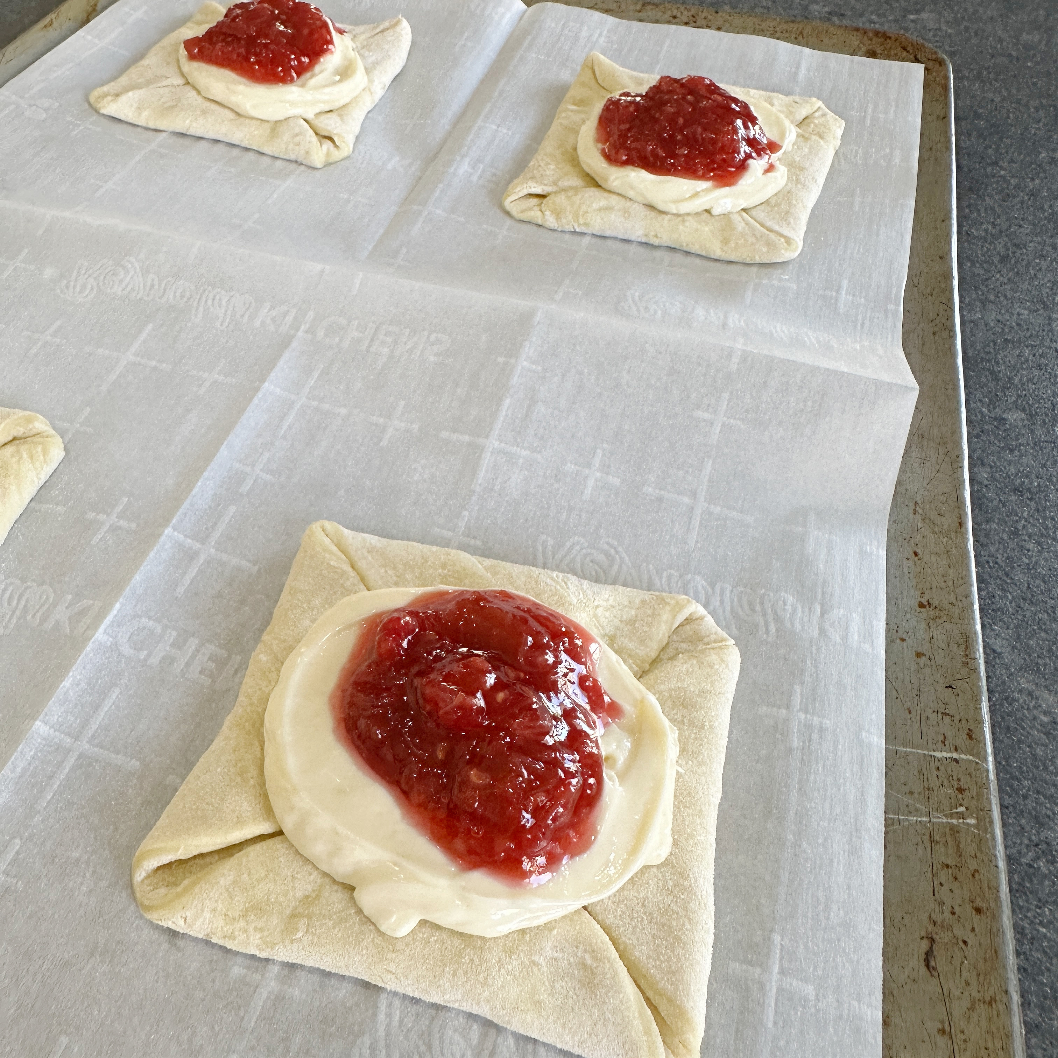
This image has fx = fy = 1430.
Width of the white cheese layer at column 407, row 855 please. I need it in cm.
Roughly 6.9 centimetres.
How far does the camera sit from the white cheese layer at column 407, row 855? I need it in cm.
Roughly 27.9 centimetres.
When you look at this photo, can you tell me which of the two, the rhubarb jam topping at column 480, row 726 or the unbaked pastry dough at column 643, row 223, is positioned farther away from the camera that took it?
The unbaked pastry dough.
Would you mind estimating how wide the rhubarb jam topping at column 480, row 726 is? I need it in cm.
Roughly 5.0 centimetres.
